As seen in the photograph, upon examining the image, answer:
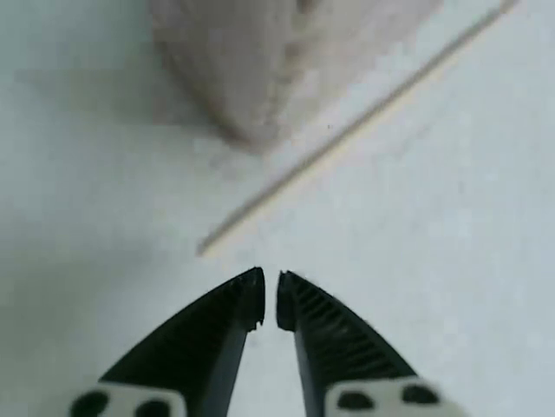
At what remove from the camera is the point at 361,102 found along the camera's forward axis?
188 mm

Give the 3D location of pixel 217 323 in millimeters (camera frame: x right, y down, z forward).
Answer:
(-14, 31, 100)

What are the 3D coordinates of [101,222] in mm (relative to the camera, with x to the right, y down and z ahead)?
(-79, 9, 183)

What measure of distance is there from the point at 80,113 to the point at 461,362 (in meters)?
0.222

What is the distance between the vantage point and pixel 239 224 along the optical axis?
18.8cm

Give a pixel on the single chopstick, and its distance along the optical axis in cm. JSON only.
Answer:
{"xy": [342, 138], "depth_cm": 18.8}

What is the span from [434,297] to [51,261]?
18.5 centimetres

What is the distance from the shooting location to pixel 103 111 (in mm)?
178

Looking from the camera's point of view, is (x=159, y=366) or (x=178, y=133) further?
(x=178, y=133)

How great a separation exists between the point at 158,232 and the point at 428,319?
5.55 inches

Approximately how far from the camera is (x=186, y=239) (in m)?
0.187

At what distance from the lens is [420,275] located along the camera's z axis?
195 mm

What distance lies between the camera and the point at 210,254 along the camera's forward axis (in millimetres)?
188

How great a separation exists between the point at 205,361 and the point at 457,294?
15.6cm

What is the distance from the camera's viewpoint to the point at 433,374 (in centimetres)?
20.5

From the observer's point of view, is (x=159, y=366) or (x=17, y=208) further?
(x=17, y=208)

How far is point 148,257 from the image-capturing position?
186mm

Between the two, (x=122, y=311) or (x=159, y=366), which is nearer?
(x=159, y=366)
